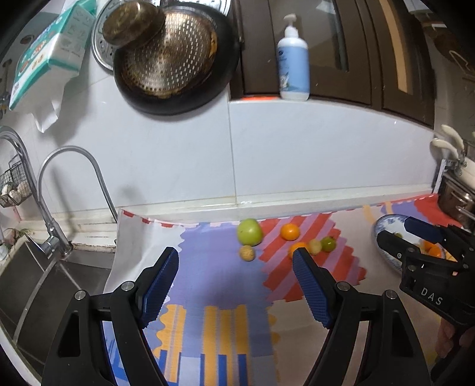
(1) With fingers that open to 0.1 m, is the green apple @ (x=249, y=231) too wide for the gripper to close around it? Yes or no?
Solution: No.
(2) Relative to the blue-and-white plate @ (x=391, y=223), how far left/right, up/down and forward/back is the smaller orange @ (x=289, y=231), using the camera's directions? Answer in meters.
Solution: 0.268 m left, 0.003 m down and 0.008 m forward.
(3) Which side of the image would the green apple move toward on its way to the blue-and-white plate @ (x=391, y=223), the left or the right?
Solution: Right.
